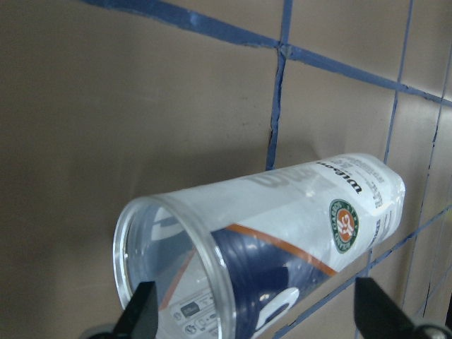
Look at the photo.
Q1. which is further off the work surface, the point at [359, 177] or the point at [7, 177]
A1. Of the point at [359, 177] and the point at [7, 177], the point at [359, 177] is higher.

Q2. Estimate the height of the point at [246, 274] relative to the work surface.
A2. Relative to the work surface, the height of the point at [246, 274] is 7.1 centimeters.

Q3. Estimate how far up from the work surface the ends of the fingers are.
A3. The tool tip's height over the work surface is 5.2 centimeters.

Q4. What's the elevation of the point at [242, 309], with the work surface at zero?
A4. Measured up from the work surface, the point at [242, 309] is at 7.4 centimeters.

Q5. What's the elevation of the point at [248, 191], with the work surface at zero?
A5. Relative to the work surface, the height of the point at [248, 191] is 4.8 centimeters.

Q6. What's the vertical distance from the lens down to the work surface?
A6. The camera is 14.1 centimeters above the work surface.

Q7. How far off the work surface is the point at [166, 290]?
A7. Measured up from the work surface, the point at [166, 290] is at 2.3 centimeters.

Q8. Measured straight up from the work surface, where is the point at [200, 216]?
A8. Measured up from the work surface, the point at [200, 216] is at 5.3 centimeters.

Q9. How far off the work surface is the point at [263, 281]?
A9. Measured up from the work surface, the point at [263, 281] is at 7.3 centimeters.

